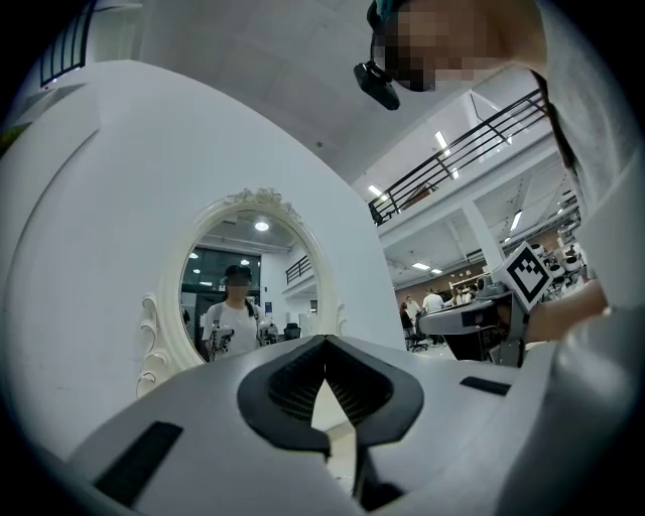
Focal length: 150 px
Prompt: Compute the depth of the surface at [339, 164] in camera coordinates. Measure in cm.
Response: 409.0

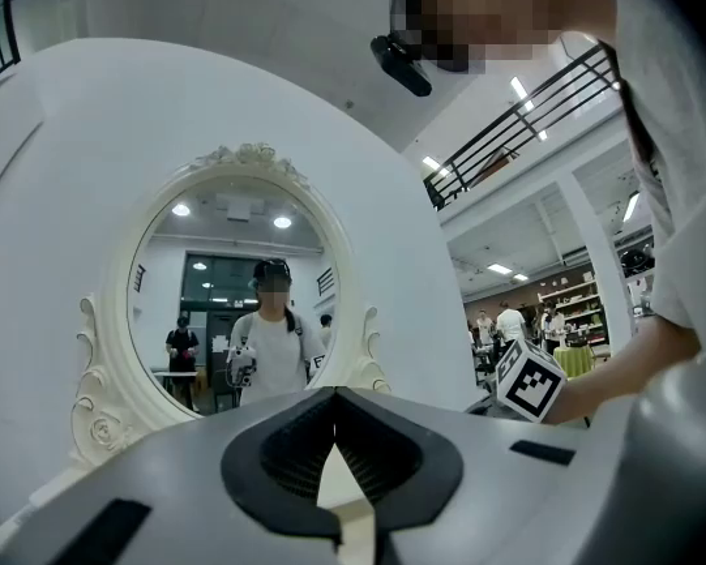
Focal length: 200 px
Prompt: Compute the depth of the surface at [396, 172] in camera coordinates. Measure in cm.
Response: 92.4

